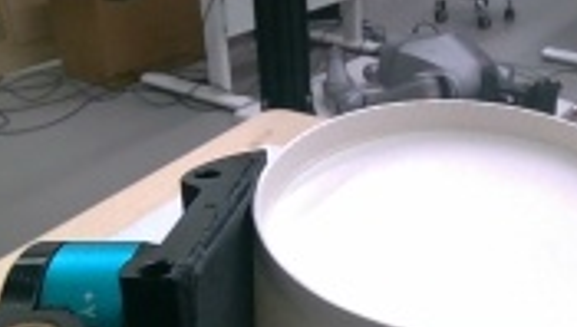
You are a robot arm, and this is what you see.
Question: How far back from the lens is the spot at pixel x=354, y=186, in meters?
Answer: About 0.102 meters.

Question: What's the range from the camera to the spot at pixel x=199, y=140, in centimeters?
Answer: About 219.2 centimeters.

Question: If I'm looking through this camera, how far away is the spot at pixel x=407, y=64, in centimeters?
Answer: About 206.8 centimeters.

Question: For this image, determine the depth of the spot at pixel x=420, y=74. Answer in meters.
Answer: About 2.029 meters.

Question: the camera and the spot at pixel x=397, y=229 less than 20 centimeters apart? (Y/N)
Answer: Y.

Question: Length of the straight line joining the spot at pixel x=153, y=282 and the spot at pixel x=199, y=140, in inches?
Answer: About 83.9 inches.

